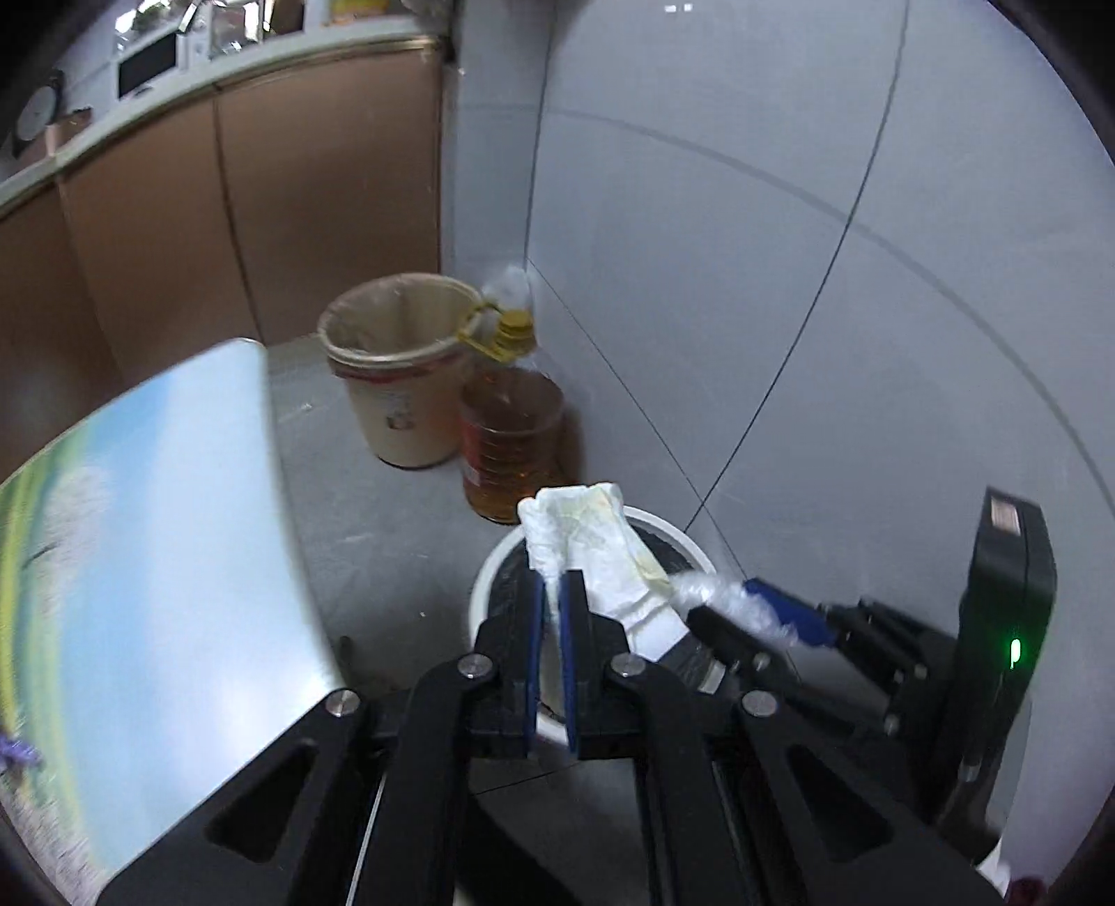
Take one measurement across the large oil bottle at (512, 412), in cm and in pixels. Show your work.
Actual size ≈ 14.0 cm
Opposite edges: (460, 414), (561, 412)
Size in pixels = √((561 − 460)² + (414 − 412)²) = 101 px
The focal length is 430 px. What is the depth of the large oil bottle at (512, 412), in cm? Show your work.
Depth = focal length × actual size ÷ size in pixels = 430 × 14.0 ÷ 101 = 59.6 cm
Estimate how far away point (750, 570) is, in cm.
35.8
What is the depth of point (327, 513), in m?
0.692
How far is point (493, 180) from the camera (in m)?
0.613
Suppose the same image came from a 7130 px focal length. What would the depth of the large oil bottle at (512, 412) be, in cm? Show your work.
Depth = focal length × actual size ÷ size in pixels = 7130 × 14.0 ÷ 101 = 988.3 cm
